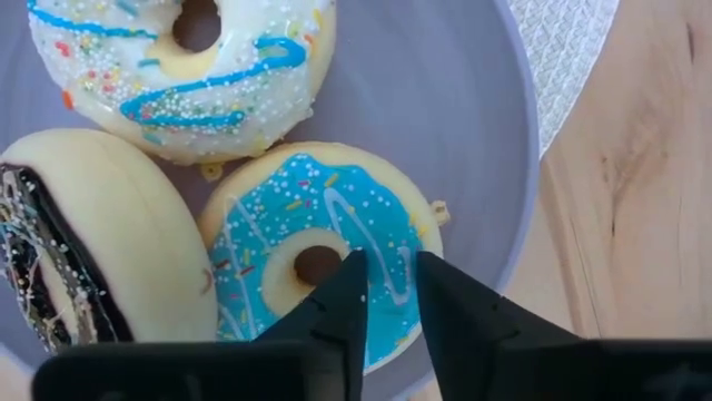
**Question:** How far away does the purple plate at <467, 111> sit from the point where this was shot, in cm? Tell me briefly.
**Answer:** The camera sees the purple plate at <467, 111> at a depth of 11.5cm.

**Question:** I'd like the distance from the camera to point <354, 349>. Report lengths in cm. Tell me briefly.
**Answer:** Looking through the camera, point <354, 349> is about 7.1cm away.

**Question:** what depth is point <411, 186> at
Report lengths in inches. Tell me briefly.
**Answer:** From where the picture was taken, point <411, 186> is about 4.2in away.

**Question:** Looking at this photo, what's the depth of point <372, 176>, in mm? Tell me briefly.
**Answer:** From the viewpoint of this photo, point <372, 176> is 102mm away.

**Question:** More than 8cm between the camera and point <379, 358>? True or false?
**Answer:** True.

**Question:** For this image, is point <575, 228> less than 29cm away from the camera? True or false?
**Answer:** True.

